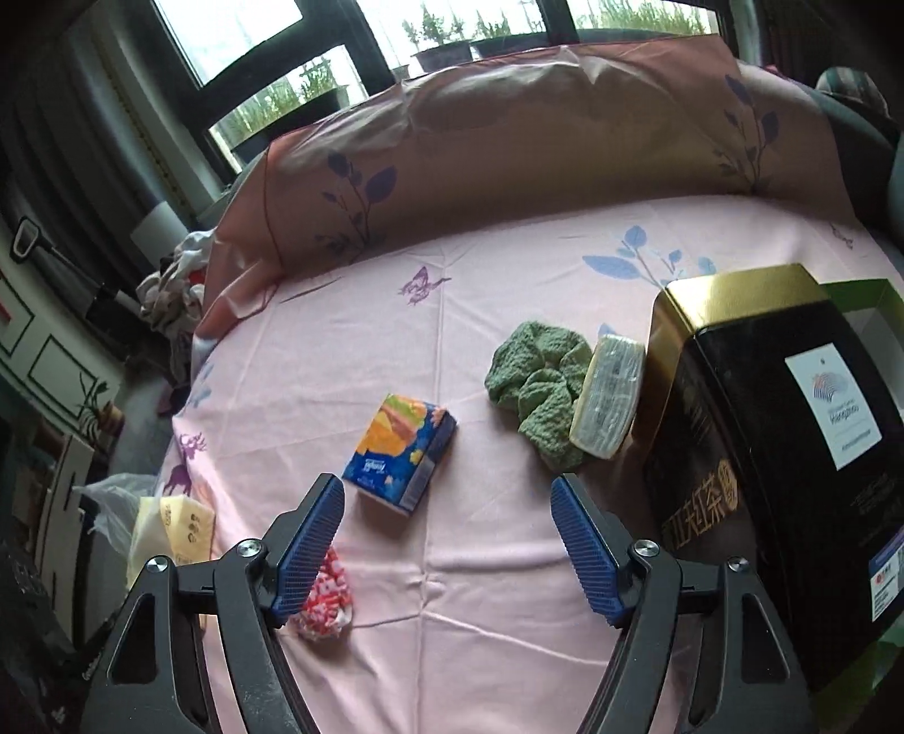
Of the pair the long pink pillow at pixel (508, 141) and the blue tissue pack at pixel (401, 451), the one farther out is the long pink pillow.
Of the green knitted cloth at pixel (537, 389) and the pink bed sheet at pixel (508, 564), the more remote from the camera is the green knitted cloth.
The small yellow tissue pack at pixel (608, 395) appears at a camera distance of fourteen centimetres.
The true width of the blue tissue pack at pixel (401, 451) is five centimetres.
